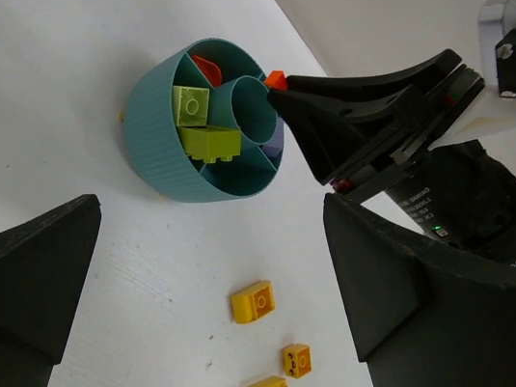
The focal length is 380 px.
closer: the dish at pixel (149, 130) or the yellow brick at pixel (252, 301): the dish
width of the yellow brick at pixel (252, 301) in scene: 41 mm
the yellow brick at pixel (252, 301) to the dish at pixel (149, 130) straight line: 238 mm
